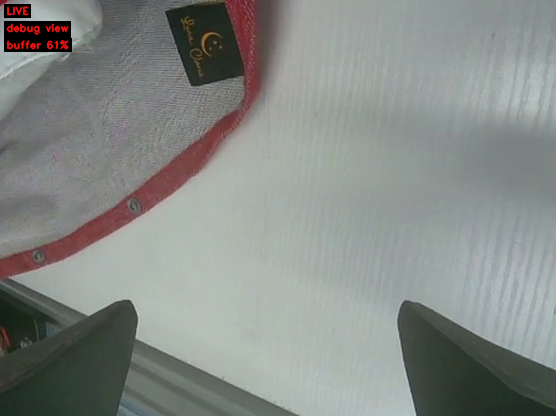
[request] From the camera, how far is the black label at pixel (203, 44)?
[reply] about 0.260 meters
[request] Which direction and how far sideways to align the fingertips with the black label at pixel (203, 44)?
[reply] left: 0.037 meters
